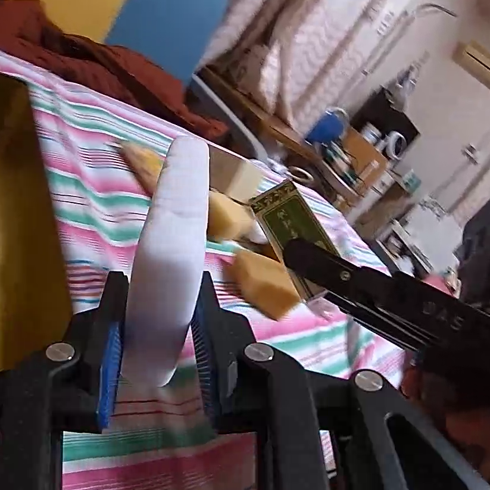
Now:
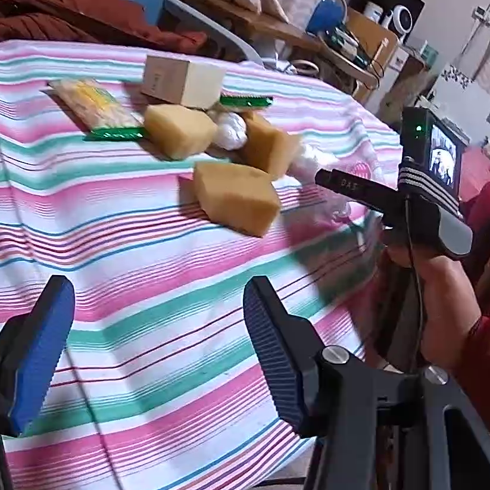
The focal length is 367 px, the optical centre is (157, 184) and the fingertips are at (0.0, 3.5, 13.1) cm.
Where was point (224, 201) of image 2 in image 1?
[261, 287]
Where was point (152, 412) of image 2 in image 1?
[201, 446]
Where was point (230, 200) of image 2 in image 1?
[266, 287]
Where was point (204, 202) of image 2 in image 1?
[244, 284]
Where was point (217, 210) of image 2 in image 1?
[253, 293]
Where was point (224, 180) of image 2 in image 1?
[261, 269]
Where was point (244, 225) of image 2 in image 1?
[268, 309]
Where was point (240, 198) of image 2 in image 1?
[273, 287]
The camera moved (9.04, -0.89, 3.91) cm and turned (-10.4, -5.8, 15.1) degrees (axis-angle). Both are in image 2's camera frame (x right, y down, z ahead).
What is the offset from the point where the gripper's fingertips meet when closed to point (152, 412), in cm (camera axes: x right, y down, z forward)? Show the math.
Same point in image 1: (201, 446)
Lens distortion: too large to triangulate
Estimated depth ≈ 16.6 cm
Right of the camera ≈ -0.3 cm
Down from the camera ≈ 12.0 cm
Offset = (right, down, depth) − fingertips = (-0.3, 12.0, 16.6) − (0.0, 3.5, 13.1) = (-0.3, 8.5, 3.5) cm
Between the fingers? no
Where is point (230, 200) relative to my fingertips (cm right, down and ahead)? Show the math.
Same point in image 1: (266, 287)
Lens distortion: too large to triangulate
Estimated depth ≈ 28.5 cm
Right of the camera = (x − centre x) × depth / focal length = (230 − 157) × 28.5 / 367 = 5.7 cm
Down from the camera = (y − centre y) × depth / focal length = (200 − 184) × 28.5 / 367 = 1.2 cm
Offset = (right, down, depth) − fingertips = (5.7, 1.2, 28.5) − (0.0, 3.5, 13.1) = (5.7, -2.3, 15.4) cm
Between the fingers? no
